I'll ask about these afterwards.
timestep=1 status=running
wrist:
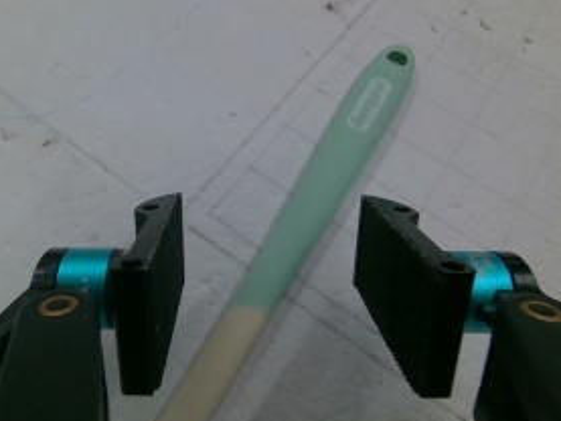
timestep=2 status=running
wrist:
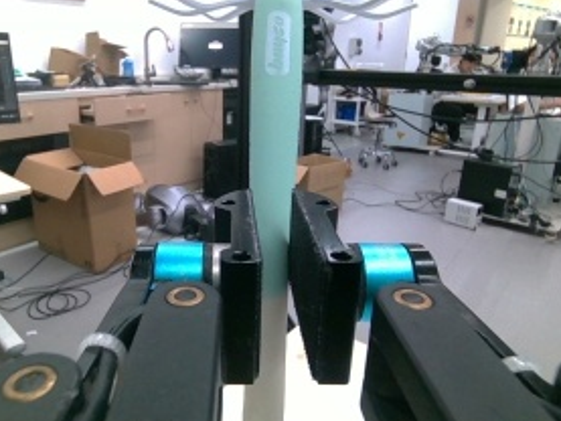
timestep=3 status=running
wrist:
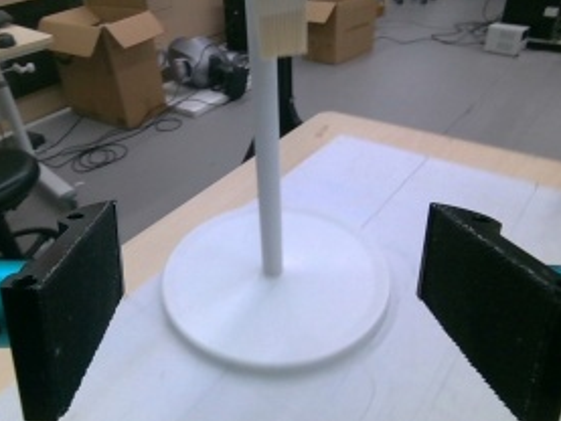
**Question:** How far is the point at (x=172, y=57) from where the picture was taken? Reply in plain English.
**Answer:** The photo places the point at (x=172, y=57) at a depth of 242.2 centimetres.

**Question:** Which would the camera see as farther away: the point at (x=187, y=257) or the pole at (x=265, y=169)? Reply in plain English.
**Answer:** From the camera's viewpoint, the farther of the point at (x=187, y=257) and the pole at (x=265, y=169) is the point at (x=187, y=257).

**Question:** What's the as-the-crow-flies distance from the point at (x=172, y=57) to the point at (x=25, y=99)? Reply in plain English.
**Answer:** distance from the point at (x=172, y=57) to the point at (x=25, y=99) is roughly 84.3 centimetres

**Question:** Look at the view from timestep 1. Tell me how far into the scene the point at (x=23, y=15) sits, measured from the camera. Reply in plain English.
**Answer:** The distance from the camera to the point at (x=23, y=15) is 14.8 centimetres.

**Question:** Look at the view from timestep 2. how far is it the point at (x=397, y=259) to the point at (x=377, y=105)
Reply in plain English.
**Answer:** The distance separating the point at (x=397, y=259) and the point at (x=377, y=105) is roughly 503.0 centimetres.

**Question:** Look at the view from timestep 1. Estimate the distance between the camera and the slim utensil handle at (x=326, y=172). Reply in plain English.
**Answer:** Along the camera's viewing axis, the slim utensil handle at (x=326, y=172) is 13.1 centimetres out.

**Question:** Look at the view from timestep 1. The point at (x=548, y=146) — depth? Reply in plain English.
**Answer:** The distance between the lens and the point at (x=548, y=146) is 15.1 centimetres.

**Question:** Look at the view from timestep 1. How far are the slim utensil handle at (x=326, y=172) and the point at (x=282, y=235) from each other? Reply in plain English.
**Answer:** A string stretched from the slim utensil handle at (x=326, y=172) to the point at (x=282, y=235) would measure 2.5 centimetres.

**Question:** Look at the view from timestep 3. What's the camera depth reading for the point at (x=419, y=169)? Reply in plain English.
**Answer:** Relative to the camera, the point at (x=419, y=169) sits at a depth of 57.8 centimetres.

